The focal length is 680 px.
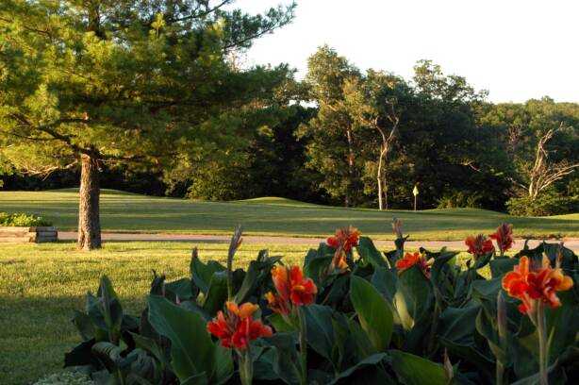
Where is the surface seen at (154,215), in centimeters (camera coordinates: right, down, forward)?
(-459, 78, 2295)

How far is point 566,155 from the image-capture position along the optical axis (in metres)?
41.6

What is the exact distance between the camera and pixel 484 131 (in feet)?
129

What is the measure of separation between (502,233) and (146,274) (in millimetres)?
6856

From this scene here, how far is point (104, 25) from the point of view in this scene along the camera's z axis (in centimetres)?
1142

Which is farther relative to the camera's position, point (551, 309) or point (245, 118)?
point (245, 118)

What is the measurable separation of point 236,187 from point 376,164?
26.9 ft

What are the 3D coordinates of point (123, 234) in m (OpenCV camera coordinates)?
(-4.22, 1.07, 17.19)

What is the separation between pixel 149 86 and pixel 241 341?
34.3ft

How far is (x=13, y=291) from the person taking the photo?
7.41 meters

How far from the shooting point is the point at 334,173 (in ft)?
129

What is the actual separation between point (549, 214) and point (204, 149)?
28.1m

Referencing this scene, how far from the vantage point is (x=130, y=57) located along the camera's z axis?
10.3 m

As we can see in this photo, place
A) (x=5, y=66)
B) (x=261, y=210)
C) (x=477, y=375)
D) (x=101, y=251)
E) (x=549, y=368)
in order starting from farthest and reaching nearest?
(x=261, y=210), (x=101, y=251), (x=5, y=66), (x=477, y=375), (x=549, y=368)

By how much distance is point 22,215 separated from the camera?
15.7 m

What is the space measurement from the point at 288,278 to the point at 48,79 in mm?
10018

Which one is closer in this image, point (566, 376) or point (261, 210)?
point (566, 376)

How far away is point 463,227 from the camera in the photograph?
68.3ft

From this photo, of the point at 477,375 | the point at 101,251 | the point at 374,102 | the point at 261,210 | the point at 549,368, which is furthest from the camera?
the point at 374,102

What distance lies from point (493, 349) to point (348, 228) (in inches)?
46.9

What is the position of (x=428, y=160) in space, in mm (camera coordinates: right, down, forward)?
(8287, -1882, 40344)

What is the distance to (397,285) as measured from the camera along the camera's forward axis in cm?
152

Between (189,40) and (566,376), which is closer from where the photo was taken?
(566,376)
